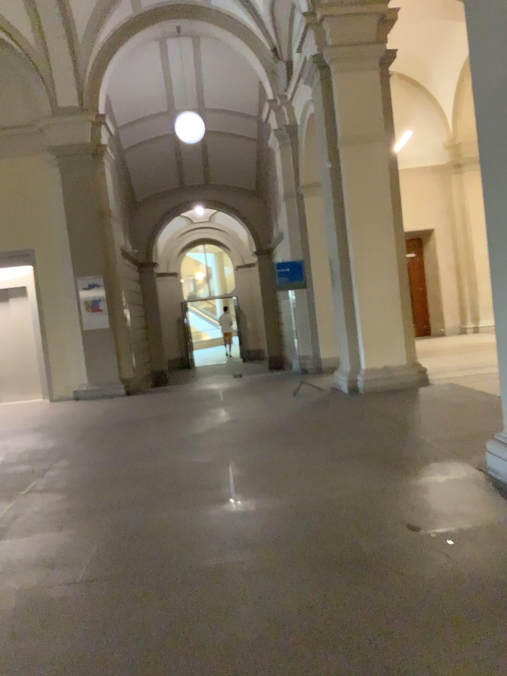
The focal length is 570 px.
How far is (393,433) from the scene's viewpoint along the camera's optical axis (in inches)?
188

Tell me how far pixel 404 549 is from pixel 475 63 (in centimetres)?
269

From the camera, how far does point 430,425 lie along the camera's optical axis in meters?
4.86

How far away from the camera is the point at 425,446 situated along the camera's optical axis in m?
4.27

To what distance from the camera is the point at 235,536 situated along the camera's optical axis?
3027mm

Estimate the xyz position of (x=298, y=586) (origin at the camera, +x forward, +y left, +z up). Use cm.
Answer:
(241, -19, -106)

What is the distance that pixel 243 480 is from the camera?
3.99 meters

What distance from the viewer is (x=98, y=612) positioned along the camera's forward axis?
7.81ft

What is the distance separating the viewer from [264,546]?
9.36 ft

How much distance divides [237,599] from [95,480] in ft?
7.53

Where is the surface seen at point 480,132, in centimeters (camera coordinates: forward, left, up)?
(330, -132, 119)

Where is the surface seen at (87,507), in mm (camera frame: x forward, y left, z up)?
(3768, 1113, -1137)

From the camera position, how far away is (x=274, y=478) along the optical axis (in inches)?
156

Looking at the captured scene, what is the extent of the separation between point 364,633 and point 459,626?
339mm

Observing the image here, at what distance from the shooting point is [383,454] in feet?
13.9

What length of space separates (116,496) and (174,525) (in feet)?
2.69

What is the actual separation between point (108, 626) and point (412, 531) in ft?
4.92
